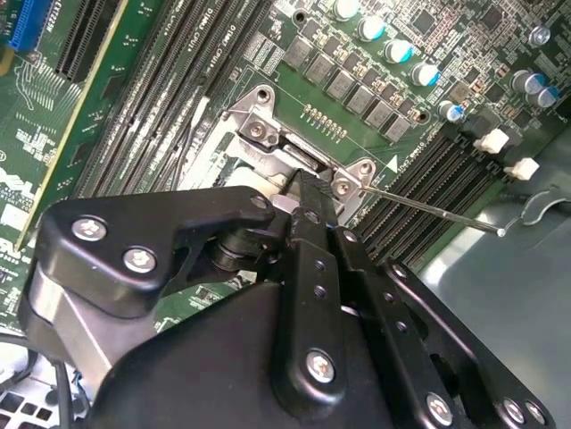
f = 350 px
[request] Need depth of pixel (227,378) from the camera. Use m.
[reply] 0.062
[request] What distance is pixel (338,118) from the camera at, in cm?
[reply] 15.4
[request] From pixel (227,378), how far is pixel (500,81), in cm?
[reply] 15.9
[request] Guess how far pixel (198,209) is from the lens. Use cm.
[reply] 9.7
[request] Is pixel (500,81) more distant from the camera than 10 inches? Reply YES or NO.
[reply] NO
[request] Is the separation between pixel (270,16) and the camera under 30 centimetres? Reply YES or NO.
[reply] YES
